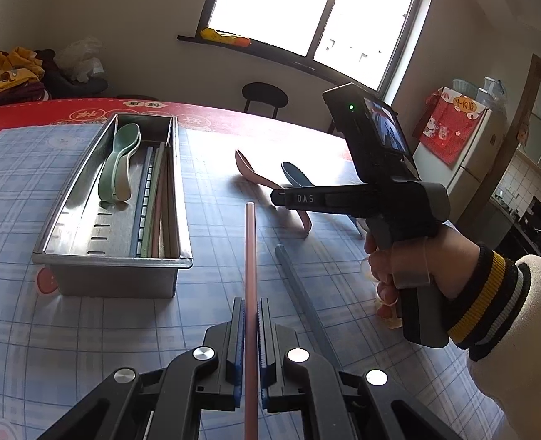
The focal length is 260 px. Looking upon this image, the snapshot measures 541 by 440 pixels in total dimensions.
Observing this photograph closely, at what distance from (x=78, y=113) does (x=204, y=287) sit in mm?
461

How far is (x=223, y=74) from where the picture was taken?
115.5 centimetres

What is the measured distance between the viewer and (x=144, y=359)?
0.12m

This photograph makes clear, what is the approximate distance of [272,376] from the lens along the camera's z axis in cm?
7.1

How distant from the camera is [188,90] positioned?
3.730ft

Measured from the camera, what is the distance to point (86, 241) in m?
0.16

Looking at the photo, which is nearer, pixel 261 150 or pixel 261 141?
pixel 261 150

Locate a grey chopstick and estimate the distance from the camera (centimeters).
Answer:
(301, 295), 19.5 centimeters

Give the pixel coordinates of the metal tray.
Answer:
(114,253)

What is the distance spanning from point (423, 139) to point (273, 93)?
1260 millimetres

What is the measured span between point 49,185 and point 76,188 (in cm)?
8.3

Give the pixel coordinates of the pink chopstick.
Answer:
[250, 245]

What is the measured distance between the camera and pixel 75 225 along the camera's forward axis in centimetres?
16.4

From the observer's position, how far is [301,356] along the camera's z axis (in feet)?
0.25

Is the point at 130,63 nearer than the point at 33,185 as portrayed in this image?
No

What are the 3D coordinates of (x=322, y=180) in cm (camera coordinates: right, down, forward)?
(8.6, -6.5, 41.5)

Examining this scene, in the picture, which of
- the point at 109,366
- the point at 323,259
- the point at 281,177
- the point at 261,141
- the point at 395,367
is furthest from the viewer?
the point at 261,141

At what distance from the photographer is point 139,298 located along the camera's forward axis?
0.14m

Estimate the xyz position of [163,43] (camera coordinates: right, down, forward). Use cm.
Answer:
(-48.4, -86.2, 94.1)

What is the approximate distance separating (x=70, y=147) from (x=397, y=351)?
1.448 ft

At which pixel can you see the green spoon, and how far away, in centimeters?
(109, 172), 21.0 centimeters
